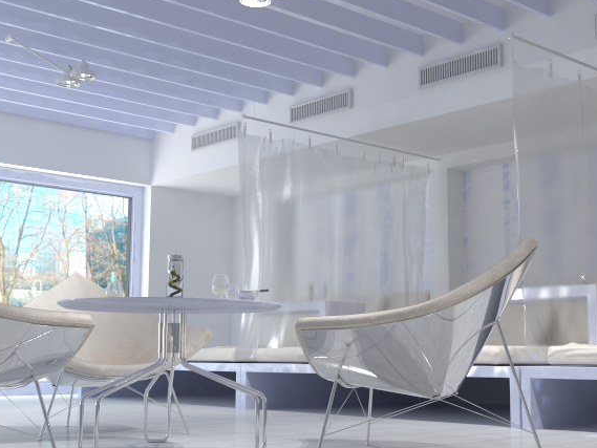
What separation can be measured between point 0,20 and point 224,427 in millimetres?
3126

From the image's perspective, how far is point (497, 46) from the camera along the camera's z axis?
604cm

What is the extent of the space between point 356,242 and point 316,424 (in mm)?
2407

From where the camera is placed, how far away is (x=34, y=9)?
579 cm

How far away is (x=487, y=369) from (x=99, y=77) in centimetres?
406

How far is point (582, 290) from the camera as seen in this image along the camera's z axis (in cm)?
494

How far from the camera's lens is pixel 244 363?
6098 millimetres

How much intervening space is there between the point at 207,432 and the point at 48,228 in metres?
6.59

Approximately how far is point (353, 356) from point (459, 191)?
4.86 meters

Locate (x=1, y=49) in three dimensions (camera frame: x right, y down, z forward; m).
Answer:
(-2.12, -1.25, 6.74)

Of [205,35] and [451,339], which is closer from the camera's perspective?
[451,339]

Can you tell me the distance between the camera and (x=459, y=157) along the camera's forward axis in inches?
296

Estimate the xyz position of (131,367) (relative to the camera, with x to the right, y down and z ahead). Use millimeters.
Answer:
(-719, 621, 4035)

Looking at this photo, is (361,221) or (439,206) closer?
(361,221)

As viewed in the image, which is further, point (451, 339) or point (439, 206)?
point (439, 206)

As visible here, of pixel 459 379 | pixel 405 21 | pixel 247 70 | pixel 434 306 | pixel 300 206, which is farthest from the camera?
pixel 247 70

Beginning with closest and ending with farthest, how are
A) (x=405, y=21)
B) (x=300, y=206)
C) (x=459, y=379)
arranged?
(x=459, y=379) < (x=405, y=21) < (x=300, y=206)

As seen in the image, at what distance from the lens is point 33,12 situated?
616cm

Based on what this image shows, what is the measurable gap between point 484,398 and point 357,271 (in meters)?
1.40

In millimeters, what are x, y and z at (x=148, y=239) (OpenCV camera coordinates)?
(-1454, 154, 9078)

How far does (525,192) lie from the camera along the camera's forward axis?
466 cm

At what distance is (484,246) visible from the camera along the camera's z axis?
24.6 ft

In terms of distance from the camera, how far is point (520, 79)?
473 cm
